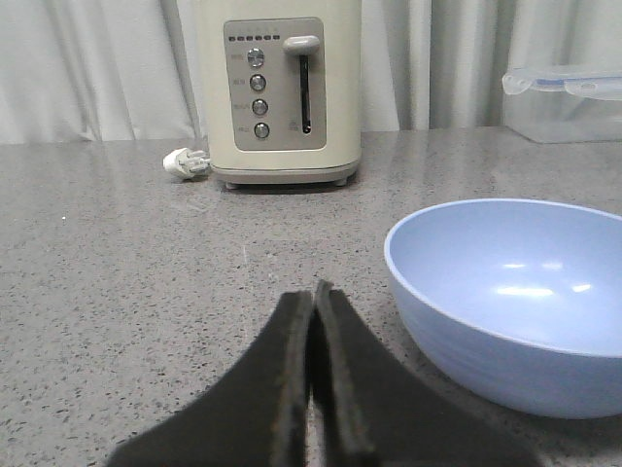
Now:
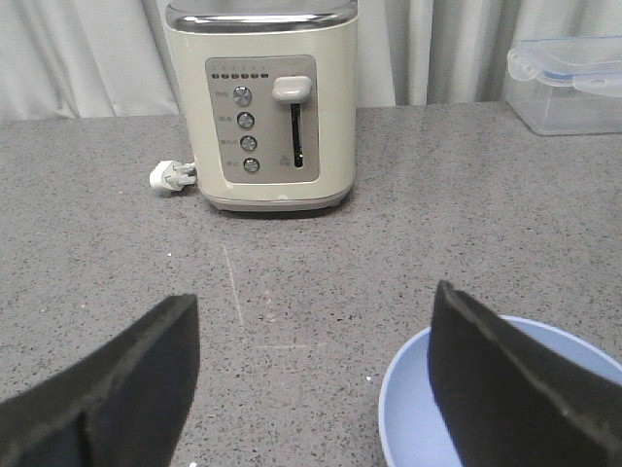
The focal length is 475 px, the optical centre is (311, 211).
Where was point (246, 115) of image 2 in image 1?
[258, 77]
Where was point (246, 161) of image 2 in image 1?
[257, 126]
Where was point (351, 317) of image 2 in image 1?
[357, 251]
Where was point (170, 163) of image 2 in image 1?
[184, 150]
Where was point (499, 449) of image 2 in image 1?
on the gripper
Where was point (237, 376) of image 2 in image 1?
[240, 288]
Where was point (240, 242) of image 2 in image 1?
[248, 207]
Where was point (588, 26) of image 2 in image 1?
[575, 58]
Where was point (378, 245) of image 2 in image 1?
[384, 208]
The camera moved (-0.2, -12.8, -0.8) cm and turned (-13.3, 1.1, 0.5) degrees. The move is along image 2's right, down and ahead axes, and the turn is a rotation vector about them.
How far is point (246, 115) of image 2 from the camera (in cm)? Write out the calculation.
In image 1: (258, 77)
Lens distortion: small
Without the rotation = (258, 77) rotated by (13.3, -1.1, -0.5) degrees = (241, -53)
Shift in y = -53 − 115 = -168 px
Pixels from centre = -53 − 211 = -264 px
Depth = (focal length × move down − pixels from centre × move ahead) / shift = (475 × (-12.8) − (-264) × (-0.8)) / (-168) = (-6080 − 211.2) / (-168) = -6291.2 / (-168) = 37.4 cm
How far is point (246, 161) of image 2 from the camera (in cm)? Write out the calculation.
In image 1: (257, 126)
Lens distortion: small
Without the rotation = (257, 126) rotated by (13.3, -1.1, -0.5) degrees = (242, 5)
Shift in y = 5 − 161 = -156 px
Pixels from centre = 5 − 211 = -206 px
Depth = (focal length × move down − pixels from centre × move ahead) / shift = (475 × (-12.8) − (-206) × (-0.8)) / (-156) = (-6080 − 164.8) / (-156) = -6244.8 / (-156) = 40.0 cm
